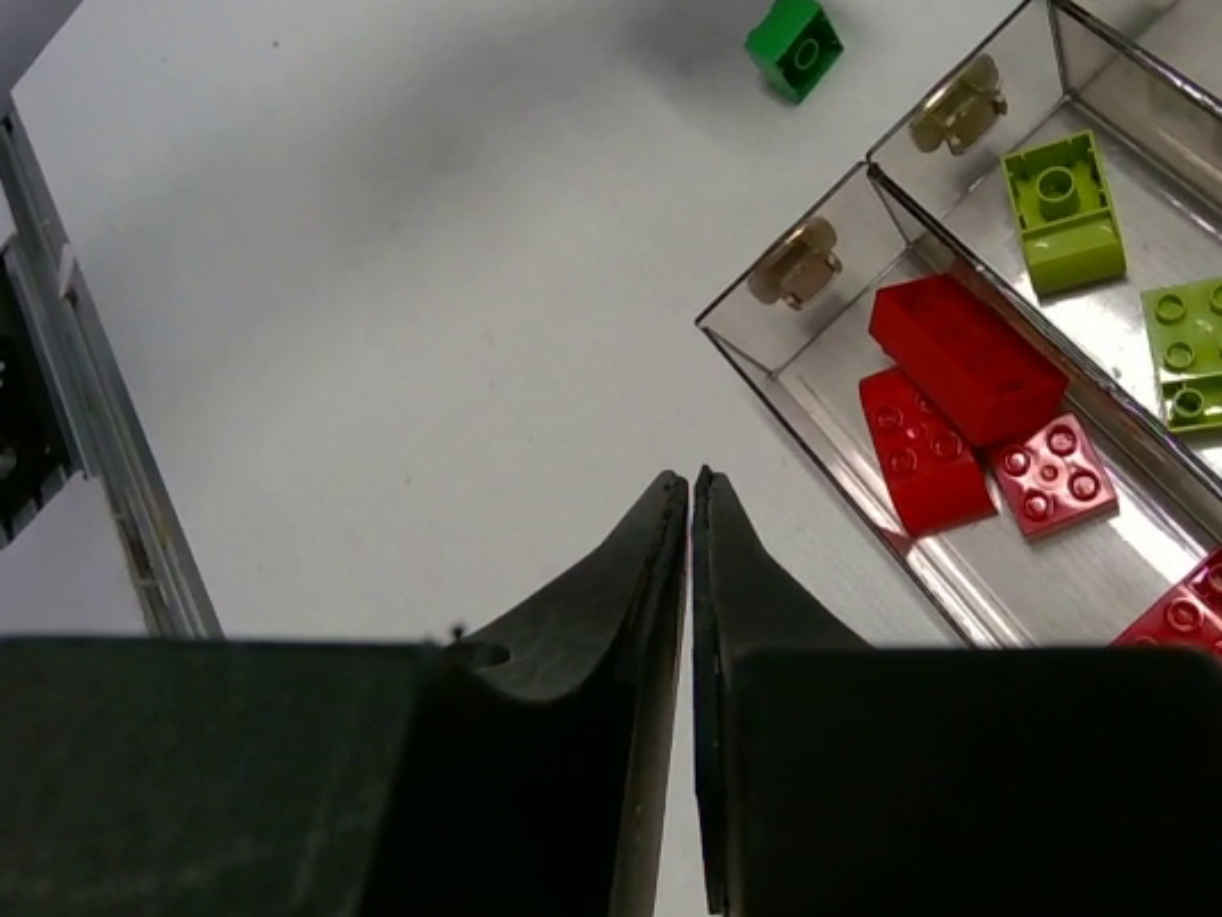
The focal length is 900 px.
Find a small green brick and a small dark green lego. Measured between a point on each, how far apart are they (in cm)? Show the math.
Small green brick: at (1056, 181), depth ≈ 31.6 cm
Small dark green lego: at (792, 44), depth ≈ 36.7 cm
Gap across the image ≈ 11.3 cm
Depth gap = 36.7 - 31.6 = 5.1 cm
Total distance = sqrt(gap across the image^2 + depth gap^2) = sqrt(11.3^2 + 5.1^2) = 12.4 cm
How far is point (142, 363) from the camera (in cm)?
54.9
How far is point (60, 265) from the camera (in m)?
0.624
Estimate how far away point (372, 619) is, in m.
0.418
